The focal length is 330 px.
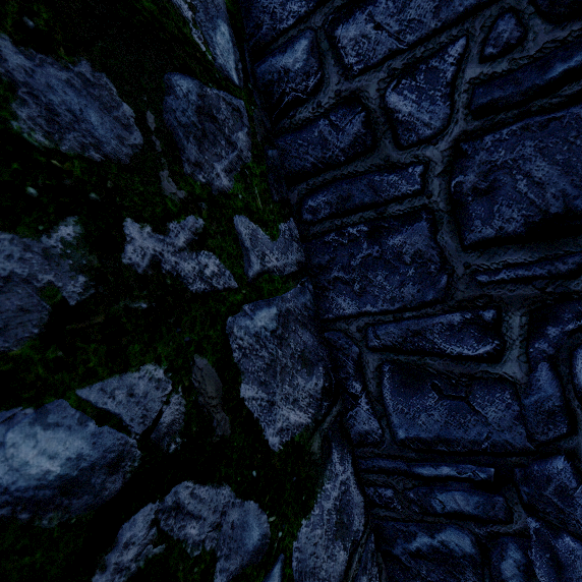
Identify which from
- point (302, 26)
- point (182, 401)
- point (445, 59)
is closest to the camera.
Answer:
point (182, 401)

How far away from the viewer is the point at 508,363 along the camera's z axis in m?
1.58

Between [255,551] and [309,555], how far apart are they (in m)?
0.42

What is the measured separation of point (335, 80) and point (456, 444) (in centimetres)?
208

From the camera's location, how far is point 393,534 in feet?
6.84

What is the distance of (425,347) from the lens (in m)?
1.76

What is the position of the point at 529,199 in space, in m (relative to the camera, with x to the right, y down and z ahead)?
(1.06, -0.40, 1.42)

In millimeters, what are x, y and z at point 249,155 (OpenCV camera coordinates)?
(-216, -719, 1720)

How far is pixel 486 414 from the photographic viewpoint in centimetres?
168

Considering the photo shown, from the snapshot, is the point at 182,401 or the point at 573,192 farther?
the point at 573,192

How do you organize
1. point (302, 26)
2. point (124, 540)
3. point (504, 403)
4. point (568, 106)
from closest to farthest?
point (124, 540)
point (568, 106)
point (504, 403)
point (302, 26)

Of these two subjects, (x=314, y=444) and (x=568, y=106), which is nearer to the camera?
(x=568, y=106)

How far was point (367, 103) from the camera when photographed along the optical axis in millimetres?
1675

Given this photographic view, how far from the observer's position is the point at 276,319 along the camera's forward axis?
1.64m

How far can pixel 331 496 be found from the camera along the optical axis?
177 cm

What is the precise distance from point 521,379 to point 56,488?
1848mm

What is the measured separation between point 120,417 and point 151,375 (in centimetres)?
14

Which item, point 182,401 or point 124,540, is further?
point 182,401

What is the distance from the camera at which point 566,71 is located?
4.22ft

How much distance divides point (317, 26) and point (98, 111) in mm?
1322

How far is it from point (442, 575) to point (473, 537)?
38 centimetres

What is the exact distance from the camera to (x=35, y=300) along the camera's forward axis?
31.7 inches

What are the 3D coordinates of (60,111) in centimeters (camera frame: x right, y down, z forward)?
(-66, -52, 94)
